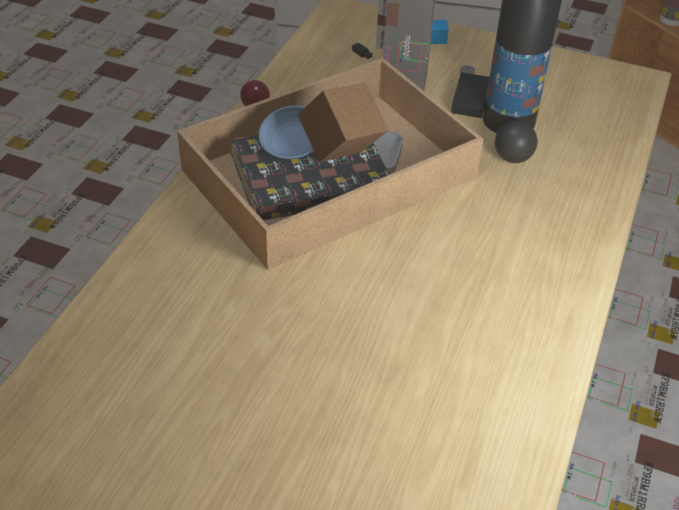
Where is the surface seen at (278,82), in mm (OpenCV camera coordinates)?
(-106, -301, 1650)

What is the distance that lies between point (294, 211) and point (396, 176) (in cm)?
15.8

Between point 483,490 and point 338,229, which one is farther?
point 338,229

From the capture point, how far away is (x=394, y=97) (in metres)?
1.580

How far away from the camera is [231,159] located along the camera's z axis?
4.882ft

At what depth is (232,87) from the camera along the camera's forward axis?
9.280 ft

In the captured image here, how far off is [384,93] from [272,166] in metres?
0.300

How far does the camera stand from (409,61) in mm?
1575

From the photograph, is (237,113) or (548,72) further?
(548,72)

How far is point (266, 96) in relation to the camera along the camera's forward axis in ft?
5.128

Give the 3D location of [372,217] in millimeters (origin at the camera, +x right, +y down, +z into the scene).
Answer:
(48, -55, 1384)

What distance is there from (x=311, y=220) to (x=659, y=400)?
3.580 ft

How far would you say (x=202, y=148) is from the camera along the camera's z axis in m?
1.460

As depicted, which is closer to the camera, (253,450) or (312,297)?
(253,450)

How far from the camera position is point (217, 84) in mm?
2836

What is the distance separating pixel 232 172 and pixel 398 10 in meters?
0.374

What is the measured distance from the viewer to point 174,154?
2592mm
